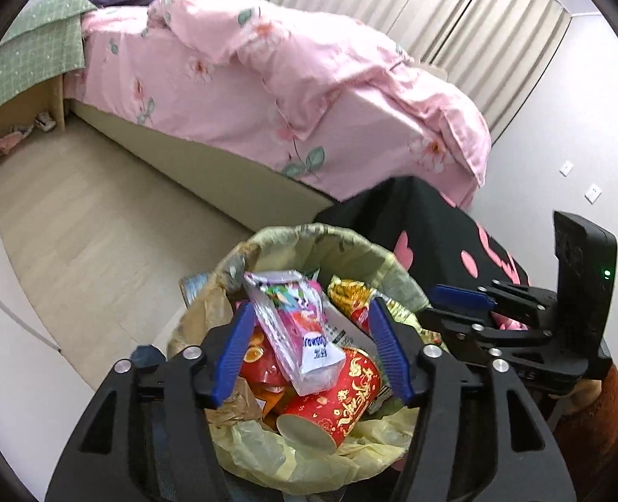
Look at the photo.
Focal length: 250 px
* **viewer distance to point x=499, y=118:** 148cm
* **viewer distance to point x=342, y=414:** 15cm
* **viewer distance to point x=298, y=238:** 22cm
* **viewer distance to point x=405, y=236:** 36cm
